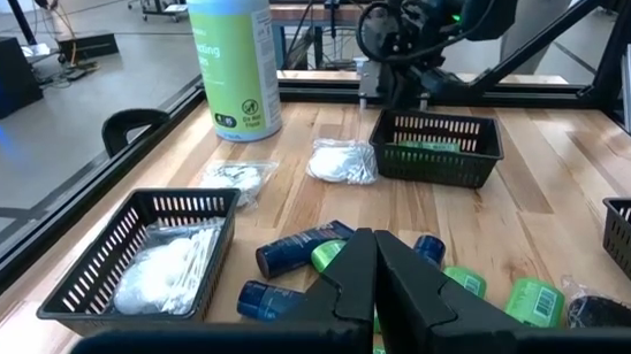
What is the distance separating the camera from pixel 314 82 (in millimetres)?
755

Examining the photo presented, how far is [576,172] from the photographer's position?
18.56 inches

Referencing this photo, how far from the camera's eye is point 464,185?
1.478ft

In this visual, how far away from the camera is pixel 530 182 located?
460 mm

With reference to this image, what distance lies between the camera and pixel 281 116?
666 millimetres

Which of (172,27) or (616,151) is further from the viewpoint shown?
(172,27)

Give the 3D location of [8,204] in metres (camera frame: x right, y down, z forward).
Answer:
(-1.644, 0.147, 2.079)

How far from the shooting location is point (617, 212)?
32.4 centimetres

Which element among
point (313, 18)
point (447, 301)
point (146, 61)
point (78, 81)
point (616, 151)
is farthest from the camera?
point (146, 61)

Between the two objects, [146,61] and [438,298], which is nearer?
[438,298]

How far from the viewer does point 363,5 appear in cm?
161.5

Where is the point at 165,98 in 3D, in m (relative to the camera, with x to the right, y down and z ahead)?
(-1.296, -0.681, 3.323)

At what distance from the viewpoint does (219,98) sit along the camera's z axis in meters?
0.559

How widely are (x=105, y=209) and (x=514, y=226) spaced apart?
47.6cm

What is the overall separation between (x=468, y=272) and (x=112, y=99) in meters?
3.650

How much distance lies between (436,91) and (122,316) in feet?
1.283

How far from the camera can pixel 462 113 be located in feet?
2.107

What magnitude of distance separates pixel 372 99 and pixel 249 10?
0.277 meters

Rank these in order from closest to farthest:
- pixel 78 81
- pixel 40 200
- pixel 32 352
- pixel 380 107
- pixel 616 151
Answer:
pixel 32 352 < pixel 616 151 < pixel 380 107 < pixel 40 200 < pixel 78 81

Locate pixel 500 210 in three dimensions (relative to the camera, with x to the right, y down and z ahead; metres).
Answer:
(0.214, 0.039, 0.417)

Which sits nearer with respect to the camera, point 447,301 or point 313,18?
point 447,301

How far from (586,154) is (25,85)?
13.305ft

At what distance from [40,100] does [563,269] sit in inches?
161.75
